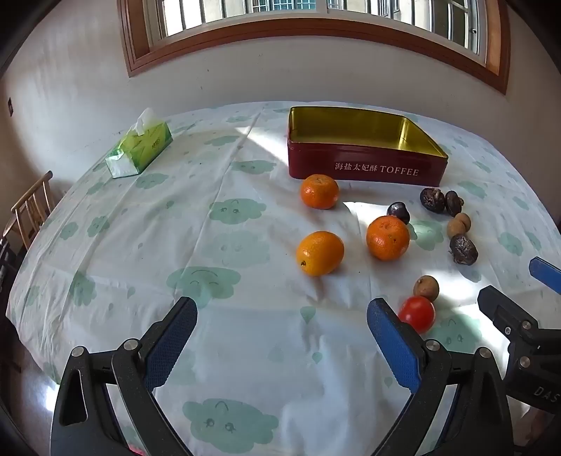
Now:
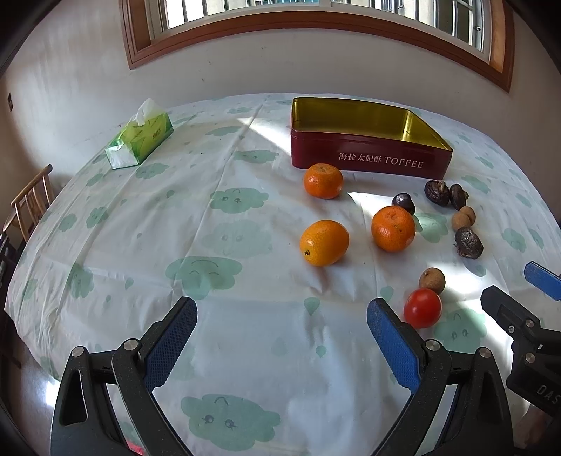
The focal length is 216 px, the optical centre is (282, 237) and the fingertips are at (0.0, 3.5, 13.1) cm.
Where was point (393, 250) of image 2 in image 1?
[388, 259]
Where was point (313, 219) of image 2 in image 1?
[309, 230]
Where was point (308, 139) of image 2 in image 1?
[304, 150]
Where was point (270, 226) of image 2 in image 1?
[268, 236]
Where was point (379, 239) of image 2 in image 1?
[373, 249]
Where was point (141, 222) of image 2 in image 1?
[142, 232]
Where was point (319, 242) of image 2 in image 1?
[315, 253]
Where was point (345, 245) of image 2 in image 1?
[340, 255]
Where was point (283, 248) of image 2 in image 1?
[280, 258]
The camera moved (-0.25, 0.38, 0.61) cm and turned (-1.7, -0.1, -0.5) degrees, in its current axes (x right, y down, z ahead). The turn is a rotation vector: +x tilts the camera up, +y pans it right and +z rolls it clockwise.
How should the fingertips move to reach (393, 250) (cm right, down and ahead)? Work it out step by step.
Same point in image 1: (388, 259)
Lens distortion: small
Without the rotation = (388, 259) rotated by (1.7, 0.1, 0.5) degrees = (388, 253)
Parallax in x = 388 - 393 = -5 px, too small to triangulate
Estimated depth ≈ 16.9 cm
Right of the camera ≈ 9.6 cm
Down from the camera ≈ 1.2 cm
From the fingertips = (right, down, depth) - fingertips = (9.6, 1.2, 16.9) - (0.0, 3.5, 13.1) = (9.6, -2.3, 3.8) cm
Between the fingers? no
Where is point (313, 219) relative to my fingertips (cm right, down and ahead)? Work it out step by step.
Same point in image 1: (309, 230)
Lens distortion: small
Without the rotation = (309, 230) rotated by (1.7, 0.1, 0.5) degrees = (310, 224)
Parallax in y = 224 - 219 = 5 px, too small to triangulate
Estimated depth ≈ 20.9 cm
Right of the camera = (x - centre x) * depth / focal length = (313 - 282) * 20.9 / 216 = 3.0 cm
Down from the camera = (y - centre y) * depth / focal length = (219 - 237) * 20.9 / 216 = -1.7 cm
From the fingertips = (right, down, depth) - fingertips = (3.0, -1.7, 20.9) - (0.0, 3.5, 13.1) = (3.0, -5.2, 7.8) cm
Between the fingers? no
